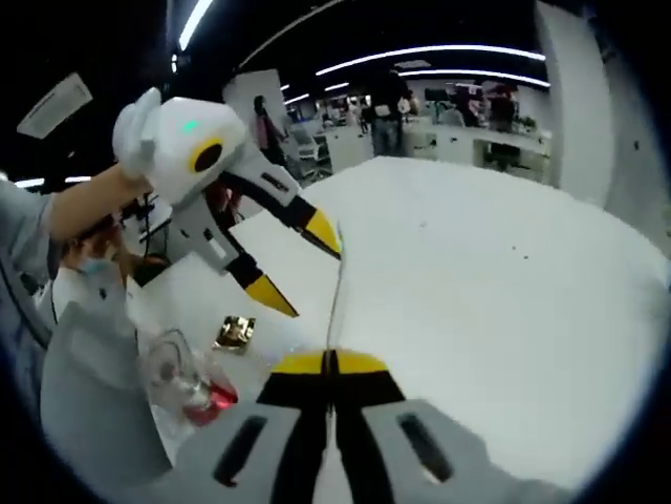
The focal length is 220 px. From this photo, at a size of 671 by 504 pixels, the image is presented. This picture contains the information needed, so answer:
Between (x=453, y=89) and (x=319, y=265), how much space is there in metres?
4.500

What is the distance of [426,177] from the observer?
0.675 metres

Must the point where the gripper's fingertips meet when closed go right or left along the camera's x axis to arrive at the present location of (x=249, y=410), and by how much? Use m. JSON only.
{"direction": "left", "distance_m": 0.038}

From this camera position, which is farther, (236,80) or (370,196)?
(236,80)

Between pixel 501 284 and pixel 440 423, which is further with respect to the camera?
pixel 501 284

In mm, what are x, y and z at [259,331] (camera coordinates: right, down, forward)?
(-106, 114, 288)

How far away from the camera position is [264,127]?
9.432 feet

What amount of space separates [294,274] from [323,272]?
53mm

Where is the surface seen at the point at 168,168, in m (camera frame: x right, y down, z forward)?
(-0.097, -0.049, 0.096)

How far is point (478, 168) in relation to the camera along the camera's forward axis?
0.719 meters

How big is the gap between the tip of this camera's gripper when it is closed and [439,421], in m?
0.087

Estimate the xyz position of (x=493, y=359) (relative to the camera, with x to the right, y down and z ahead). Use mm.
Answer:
(184, 125, 181)

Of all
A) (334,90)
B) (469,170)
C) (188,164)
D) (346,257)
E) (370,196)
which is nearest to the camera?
(188,164)

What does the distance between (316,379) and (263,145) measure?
11.853 ft

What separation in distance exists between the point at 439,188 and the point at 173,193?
0.655m

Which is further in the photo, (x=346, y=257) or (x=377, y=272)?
(x=346, y=257)

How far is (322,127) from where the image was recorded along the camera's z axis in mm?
2886

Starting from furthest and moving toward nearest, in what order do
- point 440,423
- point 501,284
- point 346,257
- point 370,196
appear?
point 370,196, point 346,257, point 501,284, point 440,423

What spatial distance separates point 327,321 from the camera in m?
0.285

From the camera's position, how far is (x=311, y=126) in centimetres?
283.9

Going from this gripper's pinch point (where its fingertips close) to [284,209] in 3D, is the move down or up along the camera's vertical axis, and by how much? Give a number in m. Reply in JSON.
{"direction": "up", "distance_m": 0.089}

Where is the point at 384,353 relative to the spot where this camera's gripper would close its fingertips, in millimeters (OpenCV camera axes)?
(47, 63, 103)

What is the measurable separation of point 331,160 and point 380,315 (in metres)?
2.912

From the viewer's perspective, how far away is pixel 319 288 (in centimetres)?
34.3

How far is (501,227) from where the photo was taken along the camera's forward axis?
0.377 metres

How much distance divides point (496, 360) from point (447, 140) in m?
2.159

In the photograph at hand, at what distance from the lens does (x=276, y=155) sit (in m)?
3.137
